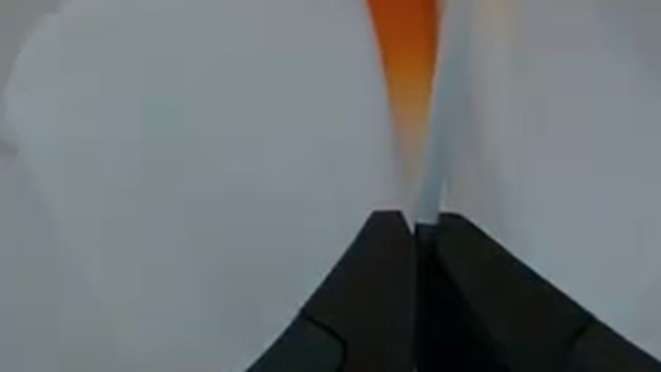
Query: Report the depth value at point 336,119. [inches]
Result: I'd say 6.1 in.
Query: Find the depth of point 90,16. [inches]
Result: About 6.4 in.
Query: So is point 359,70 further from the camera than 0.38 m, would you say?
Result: No.
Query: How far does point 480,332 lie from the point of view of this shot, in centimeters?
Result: Somewhere near 7.5 cm.
